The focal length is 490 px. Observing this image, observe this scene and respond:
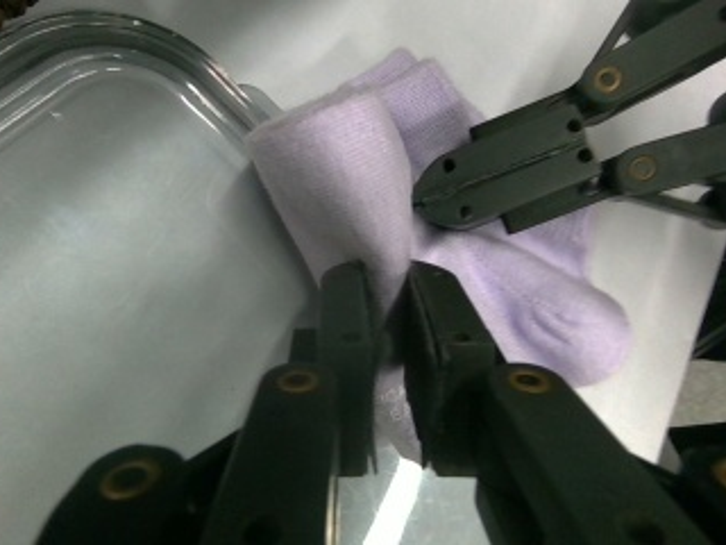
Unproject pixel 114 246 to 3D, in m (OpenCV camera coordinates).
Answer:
(-0.052, -0.005, 0.100)

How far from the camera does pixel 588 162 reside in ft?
0.351

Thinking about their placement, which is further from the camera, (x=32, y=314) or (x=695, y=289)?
(x=695, y=289)

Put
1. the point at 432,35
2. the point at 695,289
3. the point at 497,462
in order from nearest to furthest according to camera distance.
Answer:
1. the point at 497,462
2. the point at 432,35
3. the point at 695,289

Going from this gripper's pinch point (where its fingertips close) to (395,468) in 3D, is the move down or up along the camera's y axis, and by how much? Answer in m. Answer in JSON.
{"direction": "down", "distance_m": 0.042}

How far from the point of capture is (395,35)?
0.152m

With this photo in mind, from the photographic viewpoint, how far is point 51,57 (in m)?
0.098

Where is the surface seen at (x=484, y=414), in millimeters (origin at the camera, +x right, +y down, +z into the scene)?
(16, 19, 68)

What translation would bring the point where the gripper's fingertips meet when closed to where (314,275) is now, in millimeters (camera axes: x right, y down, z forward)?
(-15, -7, 2)

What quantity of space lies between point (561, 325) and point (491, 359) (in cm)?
5.6

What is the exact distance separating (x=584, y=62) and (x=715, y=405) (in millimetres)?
1379

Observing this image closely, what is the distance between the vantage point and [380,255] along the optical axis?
0.089 meters

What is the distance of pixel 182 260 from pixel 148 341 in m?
0.019

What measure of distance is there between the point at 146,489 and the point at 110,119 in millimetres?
83

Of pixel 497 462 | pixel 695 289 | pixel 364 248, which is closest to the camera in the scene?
pixel 497 462

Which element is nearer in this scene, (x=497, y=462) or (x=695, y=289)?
(x=497, y=462)

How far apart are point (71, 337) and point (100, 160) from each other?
37 mm

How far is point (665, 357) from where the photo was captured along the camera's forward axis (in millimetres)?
194

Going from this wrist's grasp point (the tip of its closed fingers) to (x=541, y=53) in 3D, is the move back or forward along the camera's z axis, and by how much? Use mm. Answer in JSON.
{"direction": "forward", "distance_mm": 74}

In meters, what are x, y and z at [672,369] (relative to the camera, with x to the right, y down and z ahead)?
(0.119, 0.037, 0.195)

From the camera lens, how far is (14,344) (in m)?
0.088

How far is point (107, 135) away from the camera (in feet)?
0.337

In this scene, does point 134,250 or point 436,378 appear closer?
point 436,378

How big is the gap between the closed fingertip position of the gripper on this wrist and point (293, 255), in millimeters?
25

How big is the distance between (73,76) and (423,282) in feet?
0.278

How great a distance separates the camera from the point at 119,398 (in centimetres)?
9.6

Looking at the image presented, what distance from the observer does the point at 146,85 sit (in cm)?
10.8
